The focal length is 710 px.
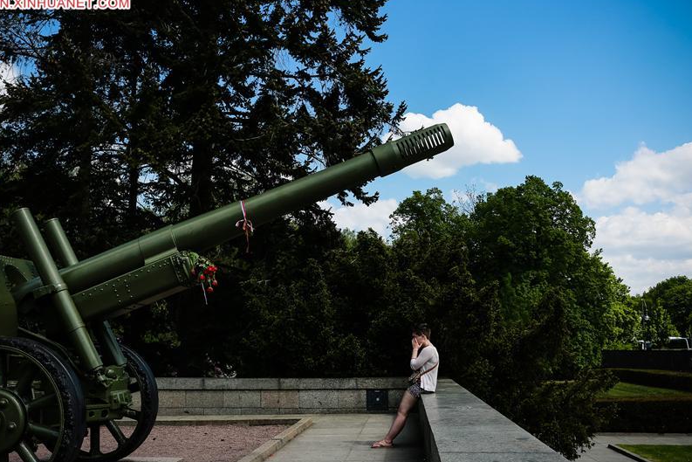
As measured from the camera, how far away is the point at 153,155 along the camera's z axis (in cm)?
1458

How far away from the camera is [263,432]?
11.2m

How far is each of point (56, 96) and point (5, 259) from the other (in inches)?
369

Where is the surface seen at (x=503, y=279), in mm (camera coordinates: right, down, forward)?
(9401, 2913, 42371)

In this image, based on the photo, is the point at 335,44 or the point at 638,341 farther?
the point at 638,341

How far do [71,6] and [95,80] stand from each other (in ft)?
6.65

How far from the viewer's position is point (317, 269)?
15018 mm

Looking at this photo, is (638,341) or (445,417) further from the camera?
(638,341)

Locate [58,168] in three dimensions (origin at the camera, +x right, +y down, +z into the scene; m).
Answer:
(-7.00, -1.51, 17.12)

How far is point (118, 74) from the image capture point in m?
17.1

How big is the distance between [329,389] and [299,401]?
0.61 m

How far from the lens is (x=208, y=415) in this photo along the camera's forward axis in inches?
523

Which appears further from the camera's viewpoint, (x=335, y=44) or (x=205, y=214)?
(x=335, y=44)

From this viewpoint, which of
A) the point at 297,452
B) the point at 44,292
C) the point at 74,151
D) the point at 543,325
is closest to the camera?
the point at 44,292

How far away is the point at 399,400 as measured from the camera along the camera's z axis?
1307cm

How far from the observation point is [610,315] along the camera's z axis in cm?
4694

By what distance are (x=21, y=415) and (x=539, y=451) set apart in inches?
167

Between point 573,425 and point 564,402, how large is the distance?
1.56 feet

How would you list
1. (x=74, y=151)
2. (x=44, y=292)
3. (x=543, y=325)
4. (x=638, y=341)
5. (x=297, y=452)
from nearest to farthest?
(x=44, y=292) < (x=297, y=452) < (x=543, y=325) < (x=74, y=151) < (x=638, y=341)

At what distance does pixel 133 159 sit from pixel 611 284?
42247 millimetres

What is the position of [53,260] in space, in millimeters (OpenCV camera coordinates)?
(-2997, 304, 7181)

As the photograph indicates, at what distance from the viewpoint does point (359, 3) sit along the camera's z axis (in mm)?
18429

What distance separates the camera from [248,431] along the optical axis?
11.3m
